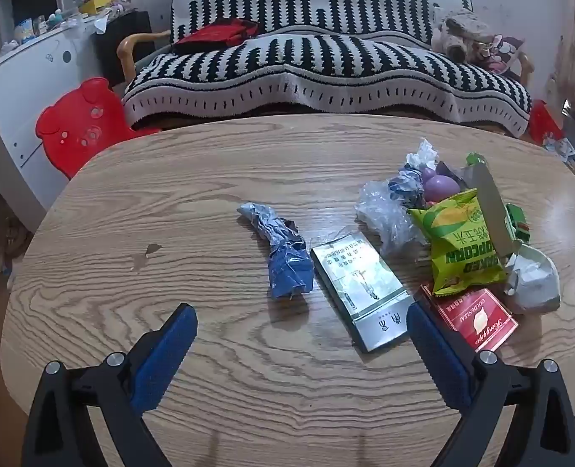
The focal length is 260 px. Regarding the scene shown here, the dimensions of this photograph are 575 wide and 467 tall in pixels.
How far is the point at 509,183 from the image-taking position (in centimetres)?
29.9

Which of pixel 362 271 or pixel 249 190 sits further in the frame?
pixel 249 190

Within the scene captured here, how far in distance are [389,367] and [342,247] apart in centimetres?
11.4

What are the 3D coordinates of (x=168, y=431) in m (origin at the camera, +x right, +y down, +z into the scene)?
(-0.098, 0.158, 0.147)

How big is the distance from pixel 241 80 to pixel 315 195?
0.605 meters

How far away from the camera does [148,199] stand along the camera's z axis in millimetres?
313

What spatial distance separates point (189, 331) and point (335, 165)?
0.929 feet

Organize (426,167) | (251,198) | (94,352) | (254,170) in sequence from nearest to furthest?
(94,352) < (426,167) < (251,198) < (254,170)

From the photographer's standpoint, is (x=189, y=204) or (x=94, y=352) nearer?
(x=94, y=352)

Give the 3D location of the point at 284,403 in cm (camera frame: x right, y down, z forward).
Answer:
(-0.3, 12.7, 16.4)

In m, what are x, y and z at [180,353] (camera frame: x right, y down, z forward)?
(-0.044, 0.048, 0.091)

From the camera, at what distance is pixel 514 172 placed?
1.041 ft

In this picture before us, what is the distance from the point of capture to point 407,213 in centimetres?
21.4

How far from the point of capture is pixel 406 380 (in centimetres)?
16.5

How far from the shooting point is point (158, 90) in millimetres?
692

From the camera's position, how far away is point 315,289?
0.731 ft

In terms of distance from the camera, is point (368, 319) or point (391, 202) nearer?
point (368, 319)

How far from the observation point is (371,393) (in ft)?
0.533

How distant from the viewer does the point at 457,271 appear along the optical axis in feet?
0.560

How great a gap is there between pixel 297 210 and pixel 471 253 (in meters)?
0.181

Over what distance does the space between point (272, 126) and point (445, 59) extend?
2.679 ft

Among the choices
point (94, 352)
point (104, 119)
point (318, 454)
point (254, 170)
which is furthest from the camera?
point (104, 119)

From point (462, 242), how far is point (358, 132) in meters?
0.270
